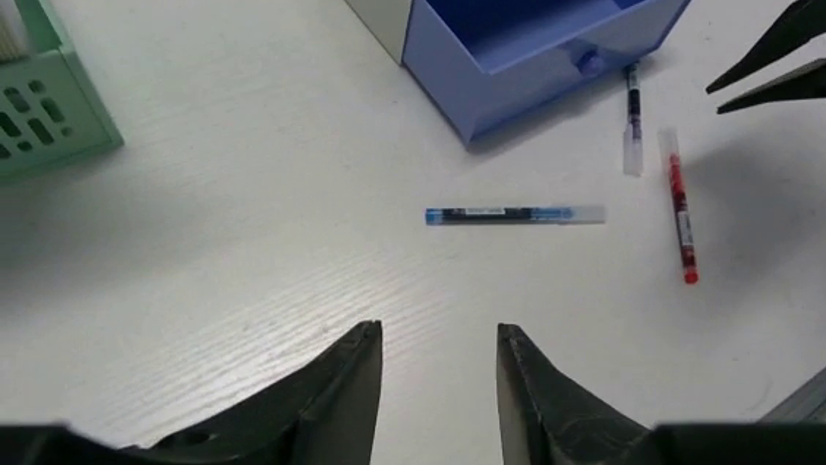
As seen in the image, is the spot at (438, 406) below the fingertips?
Yes.

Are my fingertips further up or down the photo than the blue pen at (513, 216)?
The fingertips are further down in the photo.

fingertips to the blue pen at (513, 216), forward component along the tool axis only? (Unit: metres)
Around 0.220 metres to go.

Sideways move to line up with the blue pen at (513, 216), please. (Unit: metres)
Roughly 0.045 metres to the right.

